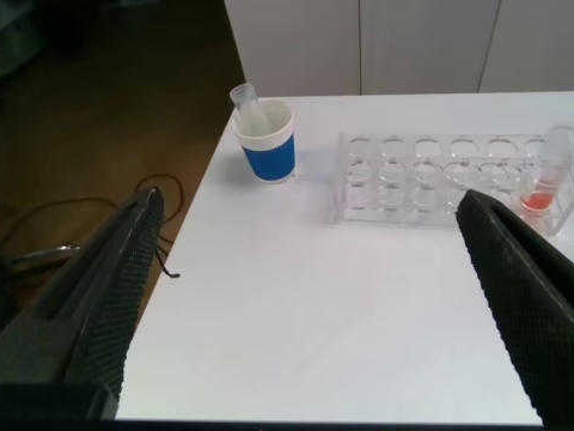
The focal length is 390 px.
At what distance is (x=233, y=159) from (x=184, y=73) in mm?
1834

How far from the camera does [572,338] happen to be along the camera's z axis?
0.074 m

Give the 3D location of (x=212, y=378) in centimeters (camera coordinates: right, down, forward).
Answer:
(-7.5, 16.3, 38.4)

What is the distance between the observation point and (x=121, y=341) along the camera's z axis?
0.283 feet

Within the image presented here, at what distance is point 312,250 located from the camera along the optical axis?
45.4cm

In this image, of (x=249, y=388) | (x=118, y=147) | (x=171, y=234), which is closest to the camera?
(x=249, y=388)

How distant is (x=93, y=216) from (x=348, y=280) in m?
1.504

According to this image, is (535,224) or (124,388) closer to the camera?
(124,388)

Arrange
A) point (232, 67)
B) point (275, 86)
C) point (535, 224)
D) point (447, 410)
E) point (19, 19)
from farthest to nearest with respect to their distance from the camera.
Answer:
point (19, 19) → point (232, 67) → point (275, 86) → point (535, 224) → point (447, 410)

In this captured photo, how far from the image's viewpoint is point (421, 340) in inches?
14.70

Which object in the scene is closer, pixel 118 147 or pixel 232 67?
pixel 118 147

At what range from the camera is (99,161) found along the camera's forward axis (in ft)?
6.048

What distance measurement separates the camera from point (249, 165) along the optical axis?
55.9 cm

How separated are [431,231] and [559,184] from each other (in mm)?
128

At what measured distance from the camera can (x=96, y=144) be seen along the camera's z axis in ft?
6.326

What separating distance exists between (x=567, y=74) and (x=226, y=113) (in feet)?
4.452

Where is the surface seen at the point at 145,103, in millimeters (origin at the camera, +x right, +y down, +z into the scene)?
(-770, -608, 2065)

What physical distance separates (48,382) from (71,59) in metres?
3.052

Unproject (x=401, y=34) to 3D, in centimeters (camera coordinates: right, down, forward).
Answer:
(36.2, -57.5, 123.0)

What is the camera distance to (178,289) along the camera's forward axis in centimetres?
45.2

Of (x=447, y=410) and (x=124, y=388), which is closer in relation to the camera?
(x=447, y=410)

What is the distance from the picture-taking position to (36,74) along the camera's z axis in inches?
98.40

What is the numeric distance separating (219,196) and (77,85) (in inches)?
89.92
